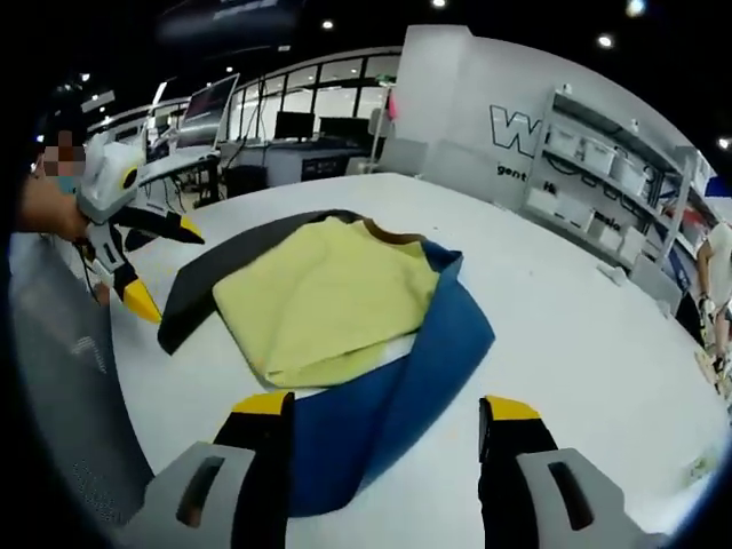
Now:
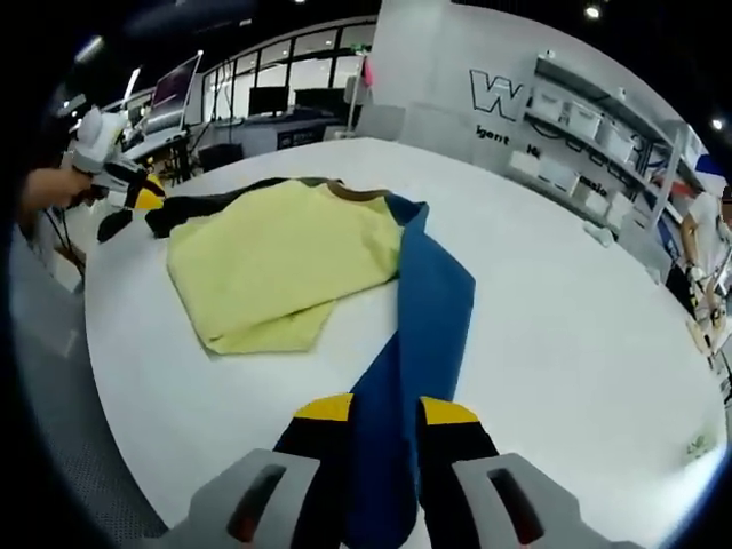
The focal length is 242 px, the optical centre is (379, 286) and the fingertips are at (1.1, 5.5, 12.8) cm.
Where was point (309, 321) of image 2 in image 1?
[363, 360]
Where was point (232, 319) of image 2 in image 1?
[290, 356]
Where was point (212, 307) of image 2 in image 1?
[269, 344]
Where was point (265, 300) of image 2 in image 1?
[321, 338]
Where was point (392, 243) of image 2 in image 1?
[429, 288]
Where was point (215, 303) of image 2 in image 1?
[272, 341]
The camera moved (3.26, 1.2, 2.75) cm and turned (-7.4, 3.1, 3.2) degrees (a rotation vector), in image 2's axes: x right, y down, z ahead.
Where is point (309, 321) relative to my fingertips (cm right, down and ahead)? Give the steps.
Same point in image 1: (363, 360)
Lens distortion: small
Without the rotation = (363, 360) rotated by (7.4, -3.1, -3.2) degrees = (354, 328)
Disparity in x = 354 - 309 = 45 px
Pixels from centre = 354 - 379 = -25 px
Depth = (focal length × move right - pixels from centre × move ahead) / disparity = (242 × 3.26 - (-25) × 2.75) / 45 = (788.92 - (-68.75)) / 45 = 857.67 / 45 = 19.1 cm
Right of the camera ≈ -5.8 cm
Down from the camera ≈ 2.9 cm
Offset = (right, down, depth) - fingertips = (-5.8, 2.9, 19.1) - (1.1, 5.5, 12.8) = (-6.9, -2.6, 6.3) cm
Between the fingers? no
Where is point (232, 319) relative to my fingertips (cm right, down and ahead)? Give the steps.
Same point in image 1: (290, 356)
Lens distortion: too large to triangulate
Estimated depth ≈ 16.3 cm
Right of the camera ≈ -11.5 cm
Down from the camera ≈ 2.6 cm
Offset = (right, down, depth) - fingertips = (-11.5, 2.6, 16.3) - (1.1, 5.5, 12.8) = (-12.6, -2.9, 3.5) cm
Between the fingers? no
